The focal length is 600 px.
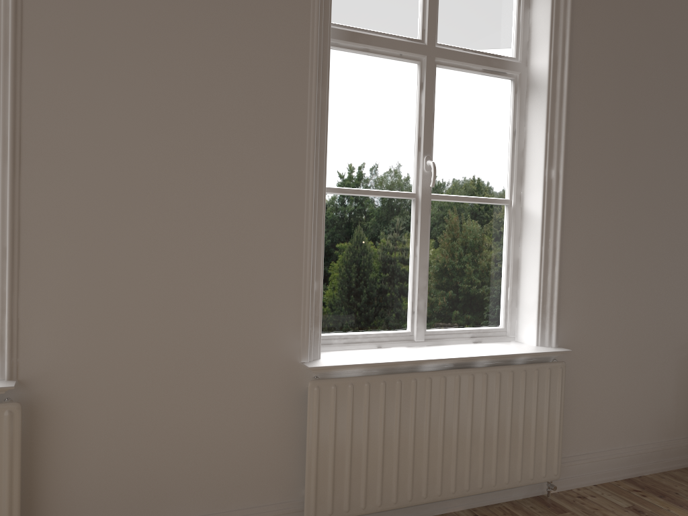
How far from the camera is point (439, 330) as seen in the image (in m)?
2.68

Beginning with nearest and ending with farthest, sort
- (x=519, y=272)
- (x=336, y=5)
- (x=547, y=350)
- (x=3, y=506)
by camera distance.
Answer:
(x=3, y=506)
(x=336, y=5)
(x=547, y=350)
(x=519, y=272)

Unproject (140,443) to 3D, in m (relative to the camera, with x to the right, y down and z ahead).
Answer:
(-0.68, 0.62, 1.99)

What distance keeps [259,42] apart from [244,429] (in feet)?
4.50

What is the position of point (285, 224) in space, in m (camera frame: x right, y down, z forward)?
(-0.21, -0.12, 2.16)

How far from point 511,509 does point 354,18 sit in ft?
7.11

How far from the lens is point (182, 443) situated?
2.05m

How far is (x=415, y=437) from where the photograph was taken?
2.34 meters

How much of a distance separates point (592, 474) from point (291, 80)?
89.0 inches

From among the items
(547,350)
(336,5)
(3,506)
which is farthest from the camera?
(547,350)

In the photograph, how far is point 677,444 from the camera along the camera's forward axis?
307 cm

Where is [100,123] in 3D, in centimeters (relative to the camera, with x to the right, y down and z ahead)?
(-77, -43, 189)

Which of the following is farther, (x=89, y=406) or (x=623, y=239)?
(x=623, y=239)

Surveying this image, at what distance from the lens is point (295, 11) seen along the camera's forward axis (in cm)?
214

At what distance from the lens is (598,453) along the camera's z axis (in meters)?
2.84

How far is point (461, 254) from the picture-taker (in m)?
2.73

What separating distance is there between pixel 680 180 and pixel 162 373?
2625mm

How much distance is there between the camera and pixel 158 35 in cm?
195

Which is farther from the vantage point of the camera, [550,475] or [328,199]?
[550,475]

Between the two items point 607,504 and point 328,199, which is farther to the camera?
point 607,504

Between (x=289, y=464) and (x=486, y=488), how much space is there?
0.87m

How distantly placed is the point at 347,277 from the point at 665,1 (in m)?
2.08

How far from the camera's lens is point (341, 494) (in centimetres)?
222
